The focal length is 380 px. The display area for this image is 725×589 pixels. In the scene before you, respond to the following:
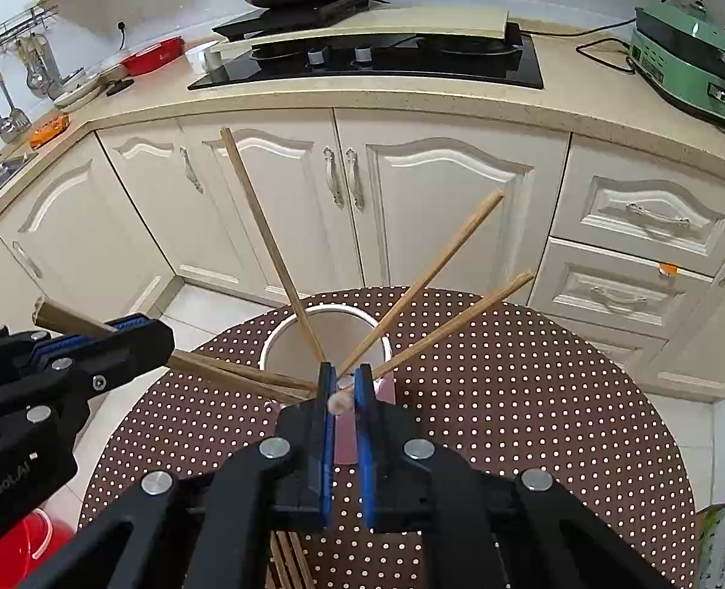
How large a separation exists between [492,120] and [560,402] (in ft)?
1.397

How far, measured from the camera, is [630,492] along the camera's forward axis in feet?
0.736

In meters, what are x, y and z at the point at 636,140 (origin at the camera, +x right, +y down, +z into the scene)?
(0.416, -0.225, 0.426)

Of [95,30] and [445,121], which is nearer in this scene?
[445,121]

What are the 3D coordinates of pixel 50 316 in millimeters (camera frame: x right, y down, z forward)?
(-103, 8, 94)

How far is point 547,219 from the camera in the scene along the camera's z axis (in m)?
0.615

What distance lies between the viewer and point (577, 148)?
491 mm

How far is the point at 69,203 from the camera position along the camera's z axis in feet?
2.734

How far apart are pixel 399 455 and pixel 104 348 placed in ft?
0.316

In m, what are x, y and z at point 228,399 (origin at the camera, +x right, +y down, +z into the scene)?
(-0.124, 0.098, 0.328)

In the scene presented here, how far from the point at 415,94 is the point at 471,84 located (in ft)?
0.322

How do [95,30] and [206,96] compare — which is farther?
[95,30]

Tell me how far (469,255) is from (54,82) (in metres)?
1.669

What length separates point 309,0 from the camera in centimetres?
63.5

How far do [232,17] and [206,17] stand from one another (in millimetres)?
123

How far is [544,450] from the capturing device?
265 millimetres

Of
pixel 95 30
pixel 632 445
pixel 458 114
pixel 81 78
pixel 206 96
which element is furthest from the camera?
pixel 95 30

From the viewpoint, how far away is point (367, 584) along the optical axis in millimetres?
216

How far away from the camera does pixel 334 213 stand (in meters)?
0.807

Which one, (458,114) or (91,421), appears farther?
(91,421)

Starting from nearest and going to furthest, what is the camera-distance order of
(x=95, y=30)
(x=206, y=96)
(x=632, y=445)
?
(x=632, y=445), (x=206, y=96), (x=95, y=30)

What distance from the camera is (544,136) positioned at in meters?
0.499

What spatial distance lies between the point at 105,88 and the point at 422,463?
166.1 cm
